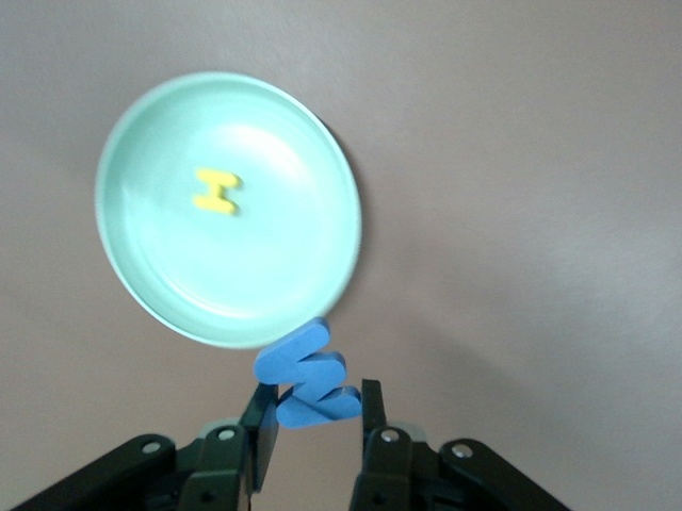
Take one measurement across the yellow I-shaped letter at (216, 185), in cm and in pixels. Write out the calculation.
True span ≈ 3.1 cm
Edges: (213, 210), (219, 170)
Apparent span = √((219 - 213)² + (210 - 170)²) = 40 px
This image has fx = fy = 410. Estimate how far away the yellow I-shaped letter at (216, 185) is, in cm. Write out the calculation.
Depth = focal length × true span / apparent span = 410 × 3.1 / 40 = 31.8 cm
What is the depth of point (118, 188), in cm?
31.5
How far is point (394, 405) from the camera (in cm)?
34.3
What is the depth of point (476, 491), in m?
0.096
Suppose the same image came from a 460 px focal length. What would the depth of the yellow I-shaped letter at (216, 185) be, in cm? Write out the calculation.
Depth = focal length × true span / apparent span = 460 × 3.1 / 40 = 35.6 cm
